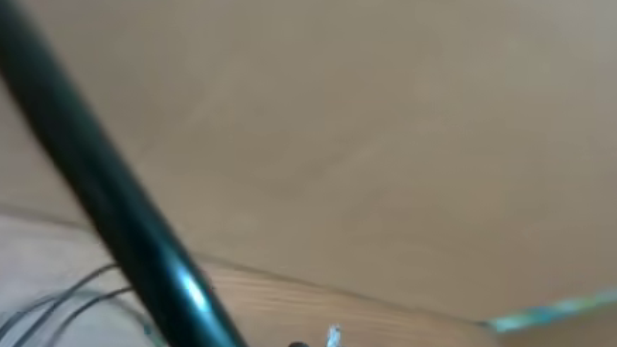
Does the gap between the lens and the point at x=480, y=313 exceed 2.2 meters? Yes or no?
No.

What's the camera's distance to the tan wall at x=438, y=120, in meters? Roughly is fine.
Approx. 0.40 meters.

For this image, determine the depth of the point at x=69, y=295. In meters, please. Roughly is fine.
Approx. 0.46 meters.

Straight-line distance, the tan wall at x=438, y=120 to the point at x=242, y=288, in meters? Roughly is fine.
Approx. 0.35 meters.

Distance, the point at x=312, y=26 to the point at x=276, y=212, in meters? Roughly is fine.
Approx. 0.25 meters.

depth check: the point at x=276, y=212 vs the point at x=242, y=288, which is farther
The point at x=242, y=288.

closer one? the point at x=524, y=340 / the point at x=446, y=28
The point at x=446, y=28.

